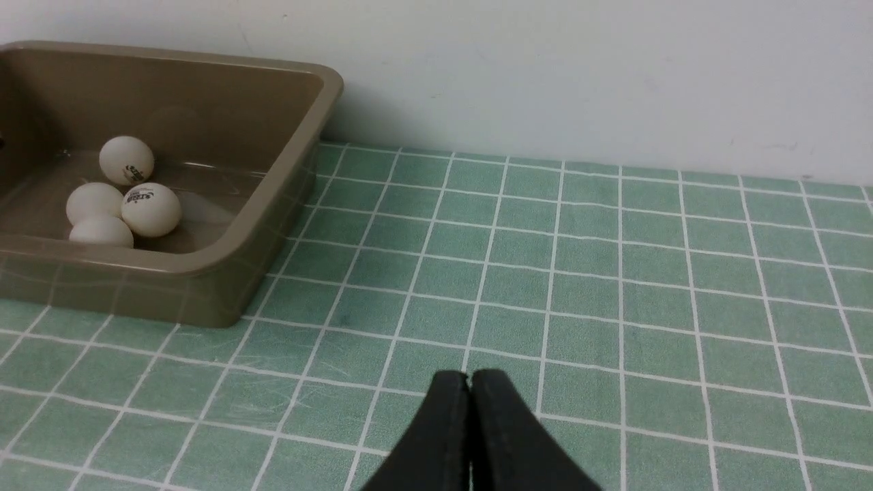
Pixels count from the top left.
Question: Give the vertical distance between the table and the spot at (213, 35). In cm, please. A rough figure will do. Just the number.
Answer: 9

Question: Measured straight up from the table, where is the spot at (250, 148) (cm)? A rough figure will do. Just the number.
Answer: 2

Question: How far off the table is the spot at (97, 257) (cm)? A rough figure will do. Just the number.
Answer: 9

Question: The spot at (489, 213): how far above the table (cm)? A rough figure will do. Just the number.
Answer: 0

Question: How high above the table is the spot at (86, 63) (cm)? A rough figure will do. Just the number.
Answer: 9

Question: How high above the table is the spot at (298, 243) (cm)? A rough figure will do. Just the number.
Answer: 0

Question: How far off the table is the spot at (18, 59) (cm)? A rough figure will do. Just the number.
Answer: 9

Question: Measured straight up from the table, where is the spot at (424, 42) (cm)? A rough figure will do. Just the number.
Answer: 10

